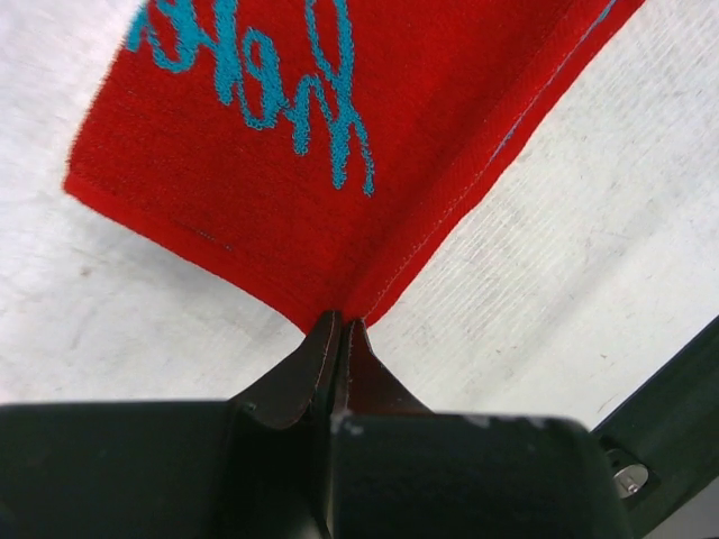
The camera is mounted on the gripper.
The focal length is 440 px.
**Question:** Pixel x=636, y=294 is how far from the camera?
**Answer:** 22.3cm

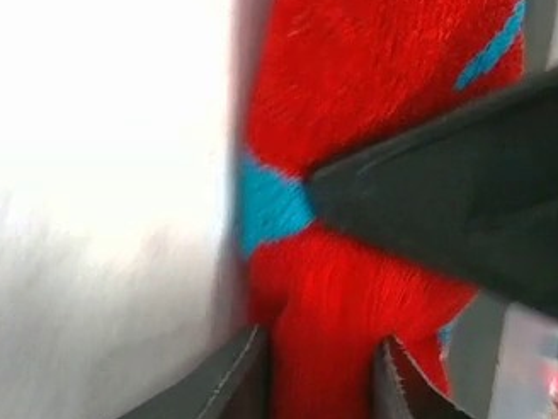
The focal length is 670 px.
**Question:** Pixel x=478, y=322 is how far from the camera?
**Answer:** 37.9cm

